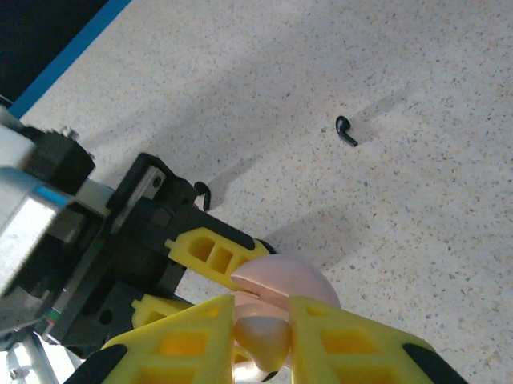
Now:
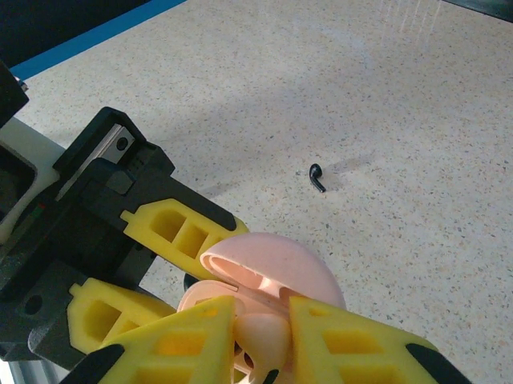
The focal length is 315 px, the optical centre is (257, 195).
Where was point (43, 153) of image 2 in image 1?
moved
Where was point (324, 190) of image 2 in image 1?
[356, 144]
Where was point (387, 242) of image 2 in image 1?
[439, 190]
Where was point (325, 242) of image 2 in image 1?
[366, 202]
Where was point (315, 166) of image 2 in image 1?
[341, 119]
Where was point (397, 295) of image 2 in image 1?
[459, 250]
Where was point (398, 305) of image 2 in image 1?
[462, 261]
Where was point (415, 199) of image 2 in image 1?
[468, 131]
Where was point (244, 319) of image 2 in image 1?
moved
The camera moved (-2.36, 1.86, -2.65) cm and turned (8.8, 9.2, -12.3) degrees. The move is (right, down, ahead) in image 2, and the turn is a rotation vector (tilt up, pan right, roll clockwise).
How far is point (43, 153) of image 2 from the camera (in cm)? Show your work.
Match in image 1: it moved, so can't triangulate
Estimated depth ≈ 11.6 cm
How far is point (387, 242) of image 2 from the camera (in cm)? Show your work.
Match in image 1: (439, 190)
Lens distortion: small
Without the rotation = (439, 190) rotated by (-8.8, -9.2, 12.3) degrees = (372, 269)
Disparity in y = 269 - 242 = 27 px
Pixels from centre = 269 - 195 = 74 px
Depth = (focal length × move down - pixels from centre × move ahead) / disparity = (315 × 1.86 - 74 × (-2.65)) / 27 = (585.9 - (-196.1)) / 27 = 782 / 27 = 29.0 cm
